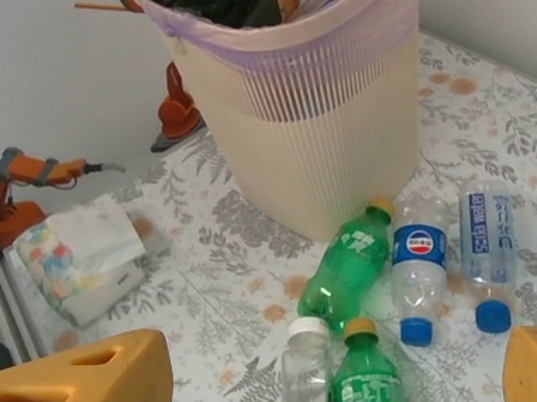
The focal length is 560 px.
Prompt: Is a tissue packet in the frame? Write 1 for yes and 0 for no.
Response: 1

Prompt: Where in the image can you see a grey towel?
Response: Can't see any grey towel

